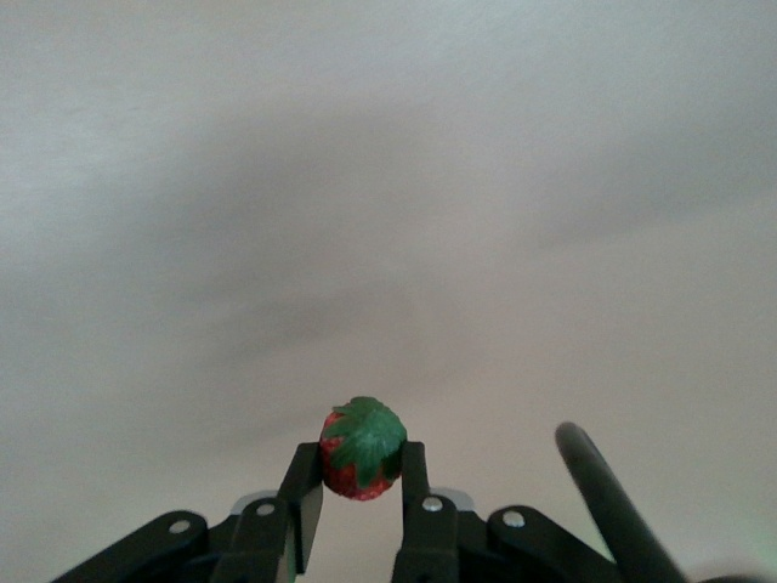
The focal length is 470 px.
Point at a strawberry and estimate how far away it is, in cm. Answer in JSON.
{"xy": [362, 434], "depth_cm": 14.5}
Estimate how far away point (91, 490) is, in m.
0.43
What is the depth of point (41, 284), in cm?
33.5
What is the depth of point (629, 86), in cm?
29.1
